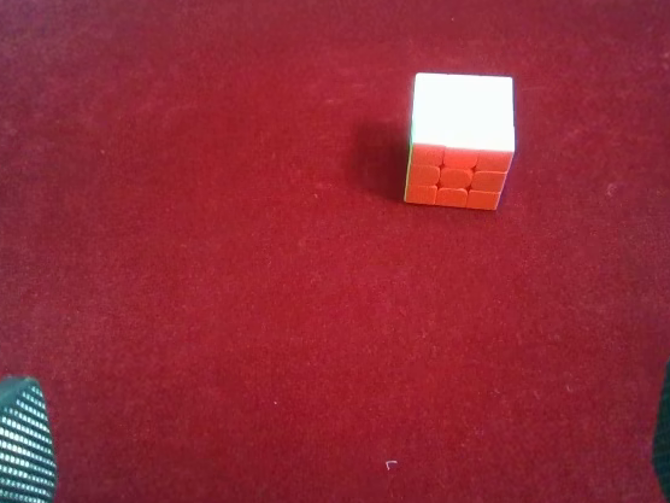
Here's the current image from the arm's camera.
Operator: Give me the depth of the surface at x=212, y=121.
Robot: about 487 mm
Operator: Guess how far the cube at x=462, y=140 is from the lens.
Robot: about 398 mm
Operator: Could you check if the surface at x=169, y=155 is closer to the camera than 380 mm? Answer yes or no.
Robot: no
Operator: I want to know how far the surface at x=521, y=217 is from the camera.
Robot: about 440 mm
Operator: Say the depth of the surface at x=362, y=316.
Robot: about 405 mm
